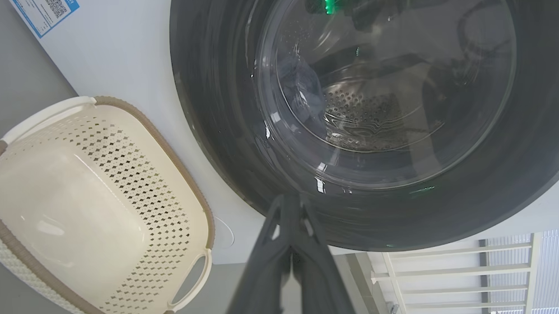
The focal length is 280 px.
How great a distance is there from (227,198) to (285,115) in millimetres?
192

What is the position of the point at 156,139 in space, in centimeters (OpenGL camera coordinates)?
(-18.8, 2.7, -43.1)

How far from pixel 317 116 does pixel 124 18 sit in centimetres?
28.1

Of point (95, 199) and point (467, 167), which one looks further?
point (95, 199)

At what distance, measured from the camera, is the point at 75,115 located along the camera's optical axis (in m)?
0.352

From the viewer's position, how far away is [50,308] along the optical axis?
36.7cm

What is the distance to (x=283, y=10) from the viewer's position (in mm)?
308

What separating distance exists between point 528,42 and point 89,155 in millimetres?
596

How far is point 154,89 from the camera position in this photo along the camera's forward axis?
40.1cm

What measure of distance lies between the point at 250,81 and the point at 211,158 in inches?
4.80

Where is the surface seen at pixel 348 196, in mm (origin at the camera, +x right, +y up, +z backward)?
(95, -55, -376)

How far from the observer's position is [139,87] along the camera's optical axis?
1.331ft

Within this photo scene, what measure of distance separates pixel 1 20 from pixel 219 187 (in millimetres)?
397

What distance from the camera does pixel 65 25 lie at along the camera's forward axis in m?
0.387

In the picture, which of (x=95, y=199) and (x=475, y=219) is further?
(x=95, y=199)

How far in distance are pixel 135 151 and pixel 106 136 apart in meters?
0.046

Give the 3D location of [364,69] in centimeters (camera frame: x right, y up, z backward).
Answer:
(10.4, 10.8, -33.0)

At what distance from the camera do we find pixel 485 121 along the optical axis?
29.0 centimetres

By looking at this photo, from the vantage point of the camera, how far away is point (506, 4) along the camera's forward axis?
242mm

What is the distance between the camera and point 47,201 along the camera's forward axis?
403 mm

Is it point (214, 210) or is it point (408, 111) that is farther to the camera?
point (214, 210)
